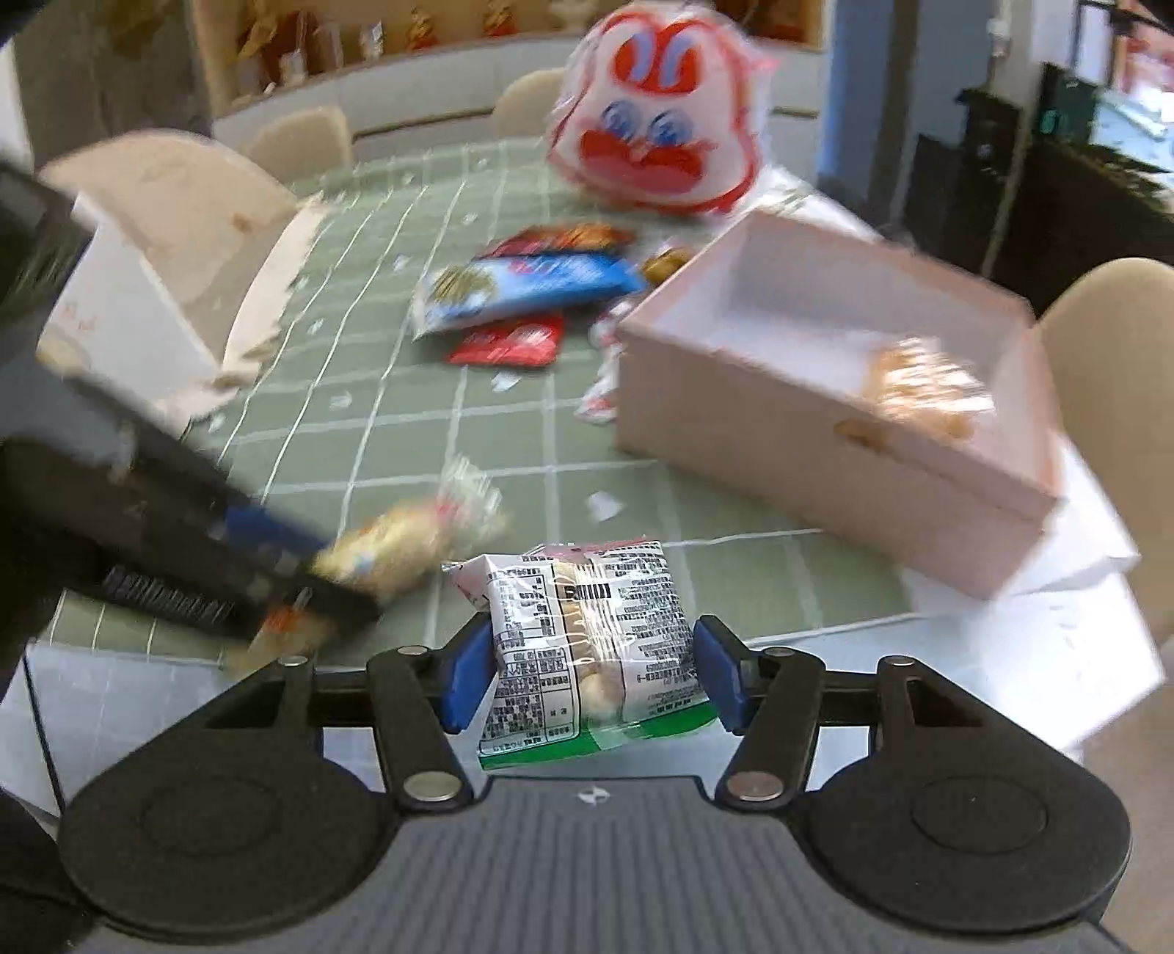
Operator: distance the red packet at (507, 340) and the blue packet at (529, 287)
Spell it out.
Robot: Four centimetres
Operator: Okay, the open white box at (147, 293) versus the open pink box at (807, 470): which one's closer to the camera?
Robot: The open pink box
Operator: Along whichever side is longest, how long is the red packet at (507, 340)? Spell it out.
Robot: Seven centimetres
